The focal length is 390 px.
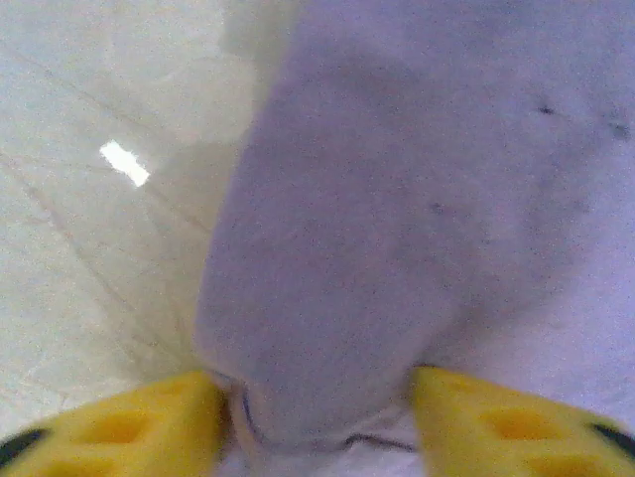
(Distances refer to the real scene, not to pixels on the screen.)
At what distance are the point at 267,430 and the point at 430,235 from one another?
62 millimetres

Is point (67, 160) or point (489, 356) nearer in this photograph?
point (67, 160)

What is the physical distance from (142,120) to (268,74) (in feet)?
0.073

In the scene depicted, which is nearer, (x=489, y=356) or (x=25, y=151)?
(x=25, y=151)

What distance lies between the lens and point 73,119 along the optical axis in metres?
0.064

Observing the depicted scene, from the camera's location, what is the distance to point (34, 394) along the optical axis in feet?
0.305

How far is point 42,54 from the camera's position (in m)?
0.059

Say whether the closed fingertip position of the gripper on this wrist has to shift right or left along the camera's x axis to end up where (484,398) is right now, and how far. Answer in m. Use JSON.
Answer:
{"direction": "right", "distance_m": 0.032}

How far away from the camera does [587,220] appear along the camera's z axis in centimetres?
8.1

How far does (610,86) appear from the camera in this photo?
0.216 feet

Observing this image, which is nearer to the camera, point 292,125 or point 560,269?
point 292,125

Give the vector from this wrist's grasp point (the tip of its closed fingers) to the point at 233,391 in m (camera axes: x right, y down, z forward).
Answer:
(-0.020, 0.001, 0.001)

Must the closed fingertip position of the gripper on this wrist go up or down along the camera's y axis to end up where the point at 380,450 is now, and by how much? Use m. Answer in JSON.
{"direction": "down", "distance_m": 0.022}

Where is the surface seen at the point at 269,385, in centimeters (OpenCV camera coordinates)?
(-1.0, 3.3, 8.9)

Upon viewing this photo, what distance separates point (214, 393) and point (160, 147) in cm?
5.4

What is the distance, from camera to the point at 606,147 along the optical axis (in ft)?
0.239

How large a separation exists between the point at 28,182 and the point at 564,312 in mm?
117

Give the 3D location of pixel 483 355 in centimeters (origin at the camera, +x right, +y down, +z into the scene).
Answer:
(4.3, 2.9, 9.6)

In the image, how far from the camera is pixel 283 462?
103mm

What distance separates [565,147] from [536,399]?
0.156 feet

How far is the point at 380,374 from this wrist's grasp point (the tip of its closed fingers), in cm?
1.6

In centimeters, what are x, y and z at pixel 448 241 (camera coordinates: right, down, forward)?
(2.9, 0.0, 8.1)

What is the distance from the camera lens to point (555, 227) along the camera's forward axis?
0.082 m

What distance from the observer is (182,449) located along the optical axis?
0.220 feet
